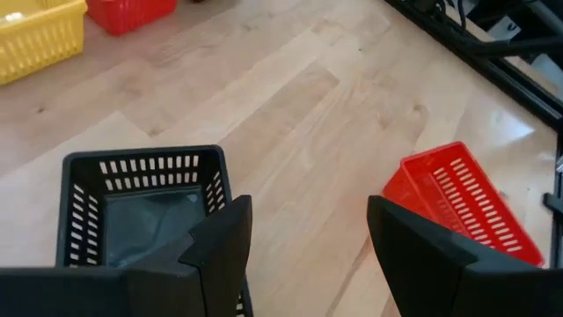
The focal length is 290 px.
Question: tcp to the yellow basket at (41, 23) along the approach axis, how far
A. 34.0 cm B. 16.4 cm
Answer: B.

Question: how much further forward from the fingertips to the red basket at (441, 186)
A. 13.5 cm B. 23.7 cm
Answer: B.

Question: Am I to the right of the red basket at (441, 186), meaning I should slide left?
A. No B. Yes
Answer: A.

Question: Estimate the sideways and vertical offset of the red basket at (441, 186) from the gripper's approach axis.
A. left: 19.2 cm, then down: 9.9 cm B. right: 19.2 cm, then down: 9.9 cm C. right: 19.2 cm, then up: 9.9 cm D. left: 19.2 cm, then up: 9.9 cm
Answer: B.

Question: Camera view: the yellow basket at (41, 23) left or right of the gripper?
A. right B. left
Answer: B.

